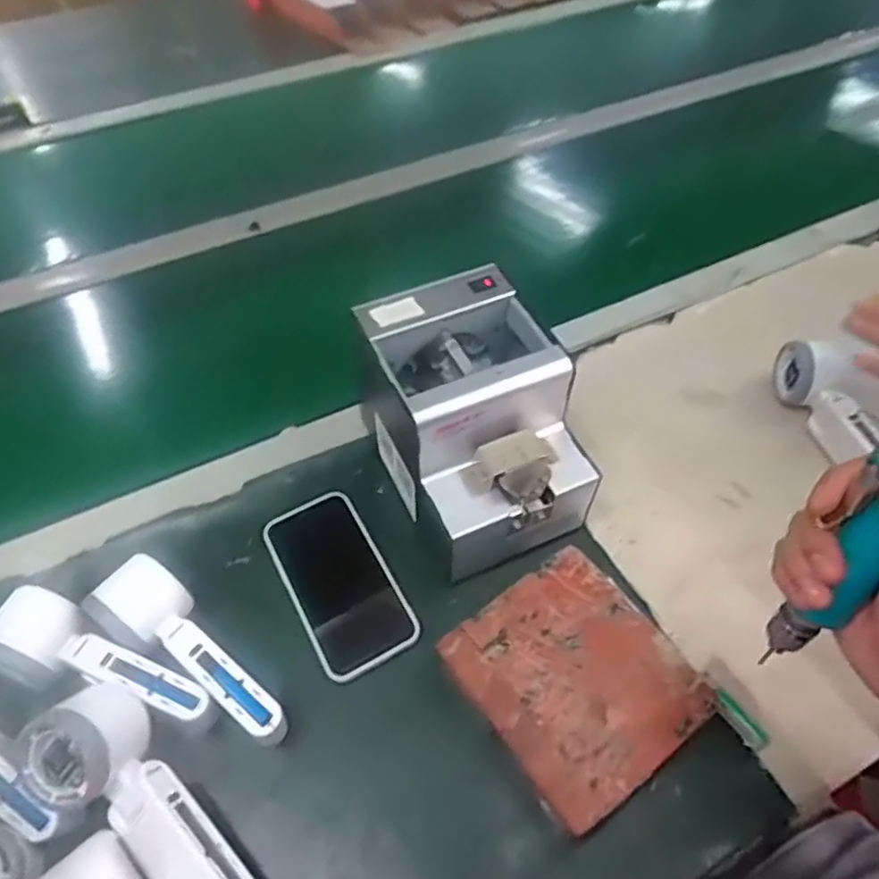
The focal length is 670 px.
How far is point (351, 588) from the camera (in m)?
0.52
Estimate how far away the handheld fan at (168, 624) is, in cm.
46.3
